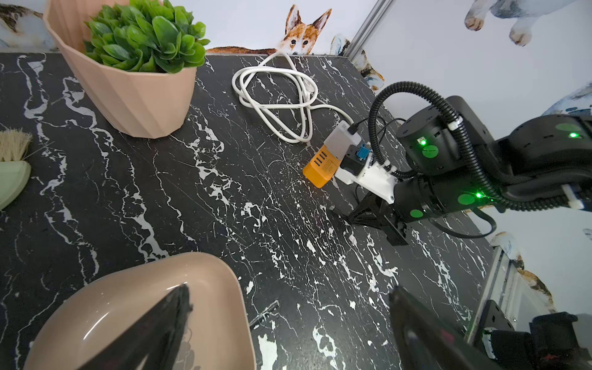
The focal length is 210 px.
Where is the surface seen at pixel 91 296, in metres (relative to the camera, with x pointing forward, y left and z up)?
(0.160, 0.153, -0.084)

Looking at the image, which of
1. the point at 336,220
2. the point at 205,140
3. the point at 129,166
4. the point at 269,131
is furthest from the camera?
the point at 269,131

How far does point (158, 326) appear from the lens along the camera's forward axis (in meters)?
0.071

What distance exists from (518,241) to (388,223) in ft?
1.853

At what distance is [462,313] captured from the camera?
0.418m

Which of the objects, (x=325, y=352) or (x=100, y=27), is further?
(x=325, y=352)

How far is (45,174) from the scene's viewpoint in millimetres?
235

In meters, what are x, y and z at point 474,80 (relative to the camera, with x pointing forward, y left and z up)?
(0.540, -0.483, 0.243)

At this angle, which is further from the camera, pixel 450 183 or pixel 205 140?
pixel 205 140

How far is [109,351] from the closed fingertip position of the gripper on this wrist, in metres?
0.063

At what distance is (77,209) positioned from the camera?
234mm

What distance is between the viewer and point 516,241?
0.567m

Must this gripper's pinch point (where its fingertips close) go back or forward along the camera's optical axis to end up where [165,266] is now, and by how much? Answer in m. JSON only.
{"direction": "forward", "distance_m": 0.093}

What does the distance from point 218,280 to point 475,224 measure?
748mm

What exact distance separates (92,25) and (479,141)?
0.393 meters

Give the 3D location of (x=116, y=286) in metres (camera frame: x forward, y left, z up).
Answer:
(0.169, 0.142, -0.082)

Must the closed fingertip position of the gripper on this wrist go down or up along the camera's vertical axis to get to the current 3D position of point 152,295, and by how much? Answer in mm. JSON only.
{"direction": "down", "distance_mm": 47}

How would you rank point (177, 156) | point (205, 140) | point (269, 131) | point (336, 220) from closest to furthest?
point (177, 156), point (205, 140), point (336, 220), point (269, 131)

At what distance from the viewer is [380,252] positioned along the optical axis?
39.6 cm

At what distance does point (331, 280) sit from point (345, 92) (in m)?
0.487

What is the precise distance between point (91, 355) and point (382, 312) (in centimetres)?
36.6

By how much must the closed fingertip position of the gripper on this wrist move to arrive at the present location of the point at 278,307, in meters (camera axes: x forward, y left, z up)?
(0.183, 0.015, -0.110)

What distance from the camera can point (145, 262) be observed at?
23.9cm

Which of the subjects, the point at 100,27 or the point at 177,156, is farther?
the point at 177,156

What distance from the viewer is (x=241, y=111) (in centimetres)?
40.4

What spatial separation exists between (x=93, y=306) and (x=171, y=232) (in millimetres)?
106

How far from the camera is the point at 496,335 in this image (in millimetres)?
393
